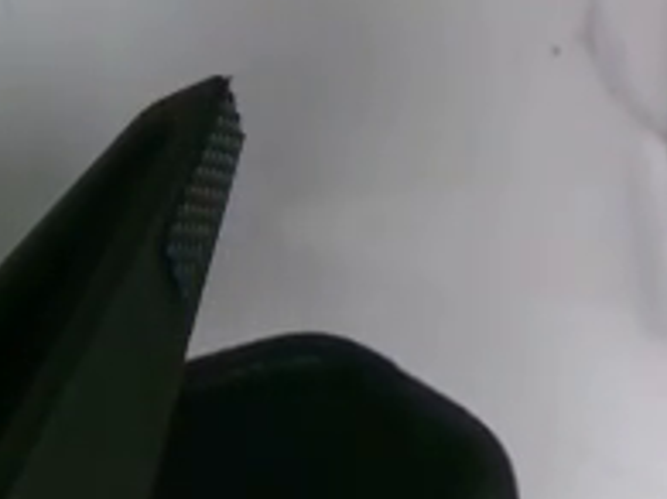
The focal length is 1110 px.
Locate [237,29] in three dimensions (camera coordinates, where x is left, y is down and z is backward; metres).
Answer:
(0.058, -0.138, -0.700)

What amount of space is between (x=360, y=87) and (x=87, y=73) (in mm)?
163

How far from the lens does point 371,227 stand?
72.2 centimetres

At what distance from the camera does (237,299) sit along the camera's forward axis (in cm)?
71.4

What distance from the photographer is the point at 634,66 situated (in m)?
0.74

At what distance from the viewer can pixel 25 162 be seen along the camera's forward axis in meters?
0.69

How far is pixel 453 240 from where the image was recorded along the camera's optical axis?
72.9cm

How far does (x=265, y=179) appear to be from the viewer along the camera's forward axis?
2.334 feet

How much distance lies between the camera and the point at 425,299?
72.9 centimetres

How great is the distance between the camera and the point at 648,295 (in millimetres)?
751

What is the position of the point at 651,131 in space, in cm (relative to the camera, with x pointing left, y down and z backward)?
(-21.9, -8.2, -74.5)

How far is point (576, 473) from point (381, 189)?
0.764 ft

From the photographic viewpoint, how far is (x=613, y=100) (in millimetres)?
741

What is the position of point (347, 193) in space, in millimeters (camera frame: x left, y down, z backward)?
(-9, -37, -718)
